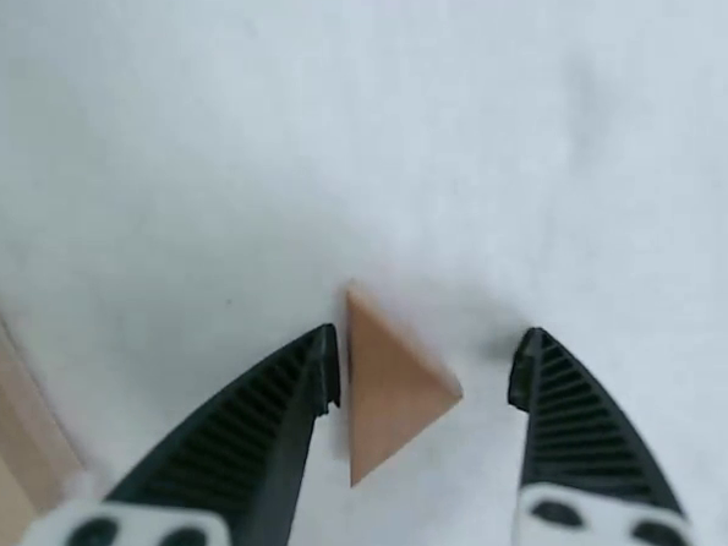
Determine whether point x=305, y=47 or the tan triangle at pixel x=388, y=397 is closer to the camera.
point x=305, y=47
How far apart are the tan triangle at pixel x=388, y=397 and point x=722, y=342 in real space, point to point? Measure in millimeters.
71 mm
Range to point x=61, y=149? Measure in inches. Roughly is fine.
4 in
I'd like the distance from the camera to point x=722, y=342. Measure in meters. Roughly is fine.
0.11 m
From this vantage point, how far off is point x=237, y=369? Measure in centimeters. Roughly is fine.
13 cm
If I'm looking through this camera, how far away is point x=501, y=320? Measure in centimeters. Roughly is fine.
12 cm
